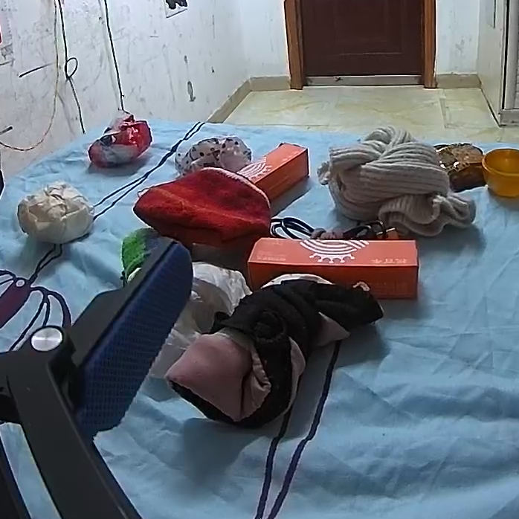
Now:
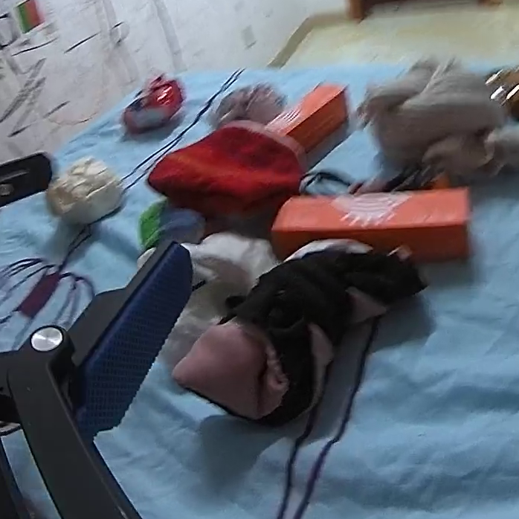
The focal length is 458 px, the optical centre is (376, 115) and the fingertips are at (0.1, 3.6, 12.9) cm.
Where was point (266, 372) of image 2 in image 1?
[250, 376]
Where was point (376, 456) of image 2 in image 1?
[346, 451]
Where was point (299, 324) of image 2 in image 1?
[281, 336]
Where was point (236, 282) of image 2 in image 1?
[216, 304]
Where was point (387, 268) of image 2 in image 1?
[352, 298]
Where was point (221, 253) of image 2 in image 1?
[203, 277]
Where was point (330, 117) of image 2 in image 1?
[292, 173]
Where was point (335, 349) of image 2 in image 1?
[306, 364]
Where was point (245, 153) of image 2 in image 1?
[221, 195]
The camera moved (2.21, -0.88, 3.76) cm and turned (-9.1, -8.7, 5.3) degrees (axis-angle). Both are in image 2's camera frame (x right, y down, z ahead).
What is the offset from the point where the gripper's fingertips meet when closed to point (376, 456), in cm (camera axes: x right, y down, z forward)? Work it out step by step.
In image 1: (346, 451)
Lens distortion: large, but it has little effect on this depth
Corrected for the turn = (346, 451) rotated by (9.1, 8.7, -5.3) degrees = (441, 350)
Parallax in y = 350 - 456 = -106 px
Pixels from centre = 350 - 115 = 235 px
Depth = (focal length · move down - pixels from centre · move ahead) / parallax = (458 · (-0.88) - 235 · 3.76) / (-106) = (-403.04 - 883.6) / (-106) = -1286.64 / (-106) = 12.1 cm
Right of the camera ≈ 0.0 cm
Down from the camera ≈ 11.4 cm
From the fingertips = (right, down, depth) - fingertips = (0.0, 11.4, 12.1) - (0.1, 3.6, 12.9) = (-0.1, 7.8, -0.8) cm
Between the fingers? no
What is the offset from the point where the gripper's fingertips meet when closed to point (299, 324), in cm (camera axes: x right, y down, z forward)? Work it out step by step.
In image 1: (281, 336)
Lens distortion: large, but it has little effect on this depth
Corrected for the turn = (281, 336) rotated by (9.1, 8.7, -5.3) degrees = (371, 253)
Parallax in x = 371 - 299 = 72 px
Pixels from centre = 371 - 376 = -5 px
Depth = (focal length · move right - pixels from centre · move ahead) / parallax = (458 · 2.21 - (-5) · 3.76) / 72 = (1012.18 - (-18.8)) / 72 = 1030.98 / 72 = 14.3 cm
Right of the camera ≈ -2.6 cm
Down from the camera ≈ 7.1 cm
From the fingertips = (right, down, depth) - fingertips = (-2.6, 7.1, 14.3) - (0.1, 3.6, 12.9) = (-2.7, 3.5, 1.4) cm
Between the fingers? no
